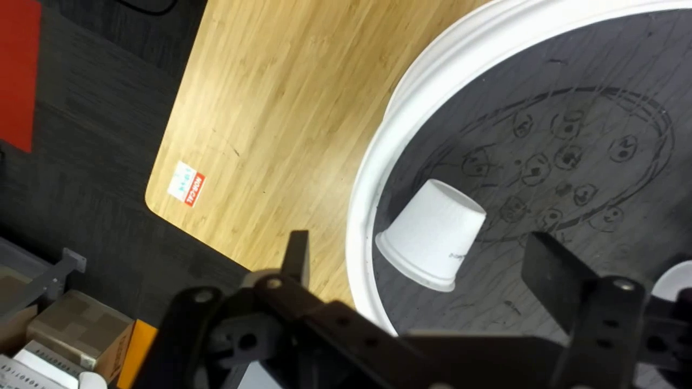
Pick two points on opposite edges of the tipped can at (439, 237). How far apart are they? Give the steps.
Real span ≈ 3.9 cm
Edges: (398, 215), (467, 252)
Span in the image = √((467 − 398)² + (252 − 215)²) = 78 px
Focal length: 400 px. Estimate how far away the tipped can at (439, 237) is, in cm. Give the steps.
Distance = focal length × real span ÷ span in the image = 400 × 3.9 ÷ 78 = 20.0 cm
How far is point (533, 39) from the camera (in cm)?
17.6
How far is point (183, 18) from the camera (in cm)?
119.5
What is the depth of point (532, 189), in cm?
21.6
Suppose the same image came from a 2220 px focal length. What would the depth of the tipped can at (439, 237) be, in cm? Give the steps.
Distance = focal length × real span ÷ span in the image = 2220 × 3.9 ÷ 78 = 111.0 cm
